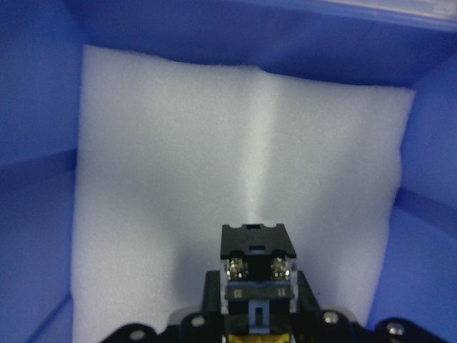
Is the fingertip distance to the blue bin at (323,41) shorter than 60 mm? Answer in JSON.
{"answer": false}
